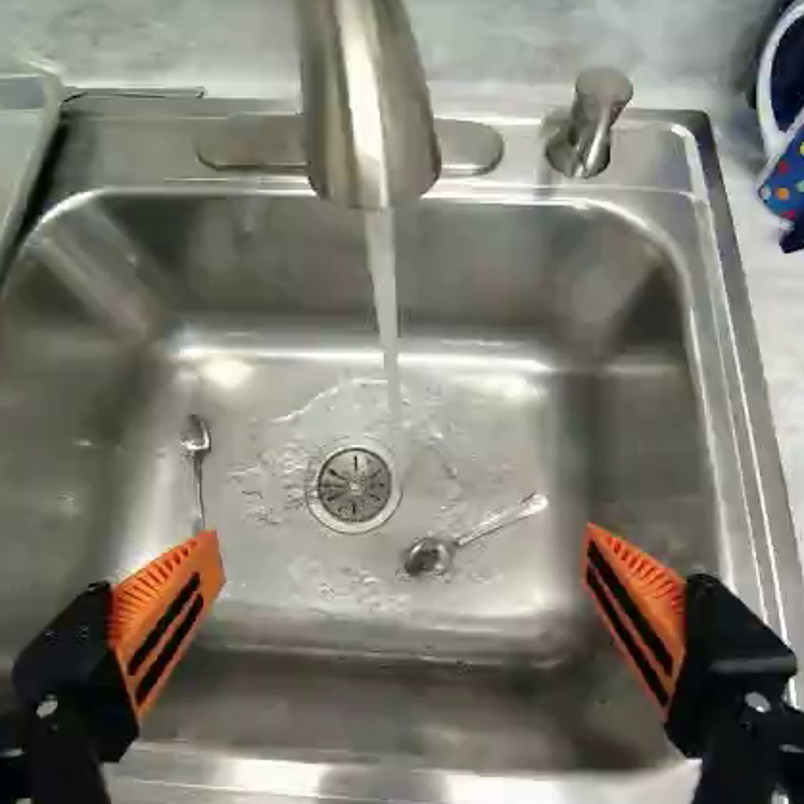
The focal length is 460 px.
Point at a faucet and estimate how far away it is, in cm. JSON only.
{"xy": [369, 125], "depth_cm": 15.3}
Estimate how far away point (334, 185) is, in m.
0.16
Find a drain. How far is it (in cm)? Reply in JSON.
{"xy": [352, 496], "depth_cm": 50.1}
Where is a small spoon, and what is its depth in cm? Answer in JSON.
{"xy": [432, 553], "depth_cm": 47.8}
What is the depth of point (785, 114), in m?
0.32
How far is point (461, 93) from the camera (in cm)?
38.2
